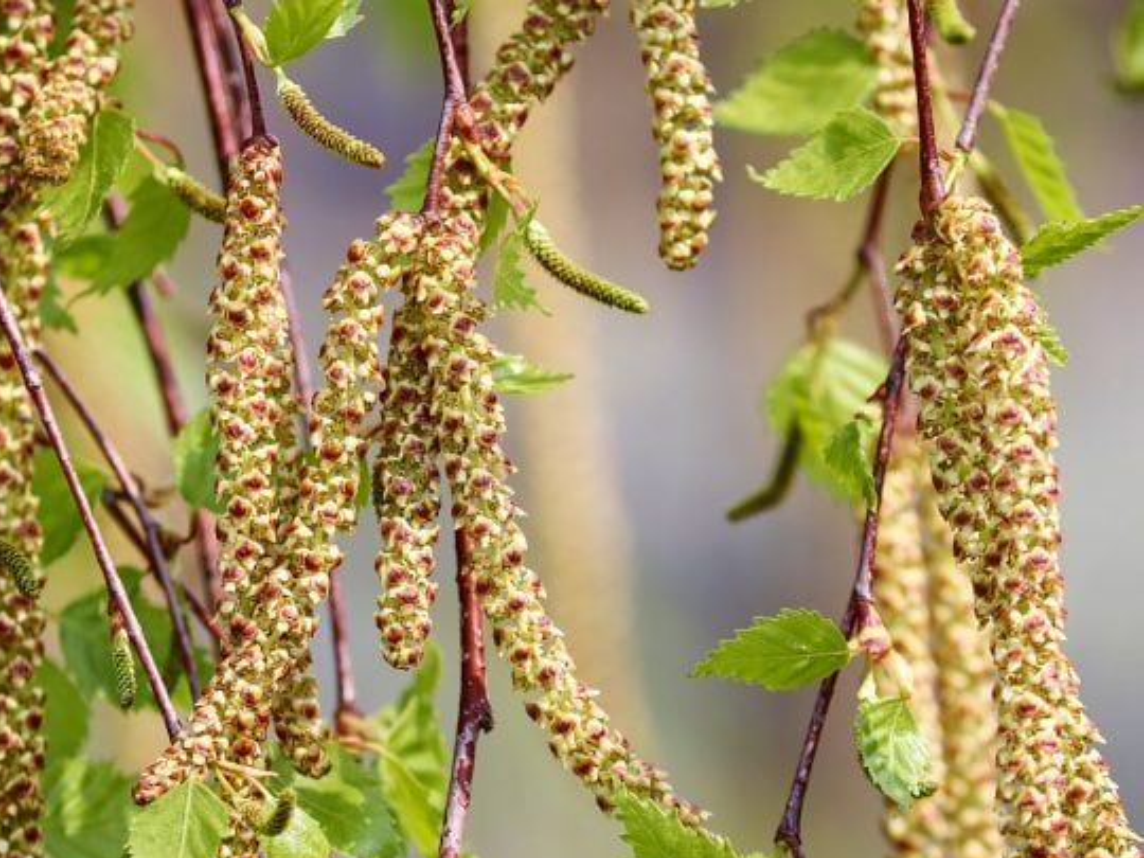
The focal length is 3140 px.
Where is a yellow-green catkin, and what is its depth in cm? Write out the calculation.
Location: (505, 532)
Edge pixels: (424, 231), (602, 803)
Size in the image = √((602 - 424)² + (803 - 231)²) = 599 px
Real size ≈ 6.1 cm
Depth = focal length · real size / size in the image = 3140 · 6.1 / 599 = 32.0 cm
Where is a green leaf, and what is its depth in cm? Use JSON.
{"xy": [416, 757], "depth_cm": 42.4}
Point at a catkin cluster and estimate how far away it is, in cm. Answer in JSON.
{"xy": [1011, 534], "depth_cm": 31.4}
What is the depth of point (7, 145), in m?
0.355
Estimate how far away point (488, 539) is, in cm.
31.8
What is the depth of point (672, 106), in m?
0.336
